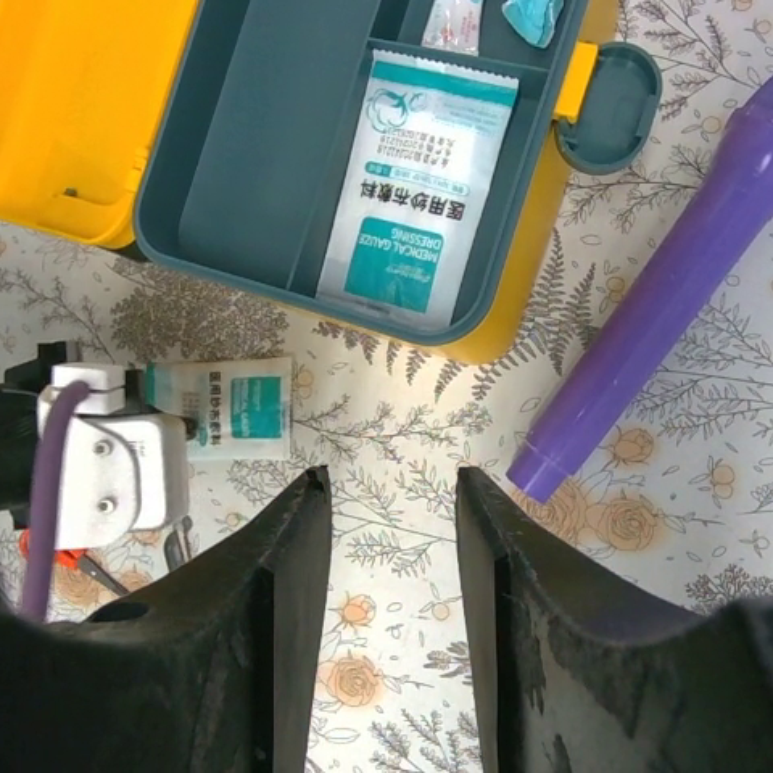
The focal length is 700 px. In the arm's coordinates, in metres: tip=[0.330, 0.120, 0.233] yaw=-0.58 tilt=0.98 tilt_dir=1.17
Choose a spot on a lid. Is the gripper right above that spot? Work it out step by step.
Lid: pixel (601, 140)
Going straight down, the gripper lands at: (513, 463)
Offset right in the image ≈ 0.049 m
Offset up in the image ≈ 0.123 m
Image right, in the arm's axes = (cos(yaw), sin(yaw)) = (cos(-0.58), sin(-0.58)) = (0.836, -0.548)
Image up, in the arm's axes = (-sin(yaw), cos(yaw)) = (0.548, 0.836)
Move = offset right × image right + offset up × image up = 0.049 × (0.836, -0.548) + 0.123 × (0.548, 0.836) = (0.108, 0.076) m
Goal = tip + move = (0.330, 0.120) + (0.108, 0.076) = (0.438, 0.196) m
Length of the move = √(0.108² + 0.076²) = 0.132 m
Lined up (within 0.02 m)? 0.132 ≥ 0.02, so no
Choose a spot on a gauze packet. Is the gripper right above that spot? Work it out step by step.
Gauze packet: pixel (434, 105)
Going straight down, the gripper lands at: (513, 463)
Offset right in the image ≈ -0.014 m
Offset up in the image ≈ 0.140 m
Image right, in the arm's axes = (cos(yaw), sin(yaw)) = (cos(-0.58), sin(-0.58)) = (0.836, -0.548)
Image up, in the arm's axes = (-sin(yaw), cos(yaw)) = (0.548, 0.836)
Move = offset right × image right + offset up × image up = -0.014 × (0.836, -0.548) + 0.140 × (0.548, 0.836) = (0.065, 0.125) m
Goal = tip + move = (0.330, 0.120) + (0.065, 0.125) = (0.395, 0.245) m
Length of the move = √(0.065² + 0.125²) = 0.141 m
Lined up (within 0.02 m)? 0.141 ≥ 0.02, so no
